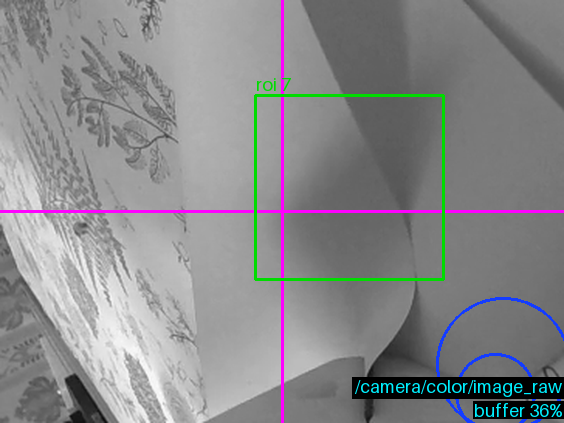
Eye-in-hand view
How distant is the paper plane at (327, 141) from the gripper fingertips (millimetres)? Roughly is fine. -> Roughly 41 mm.
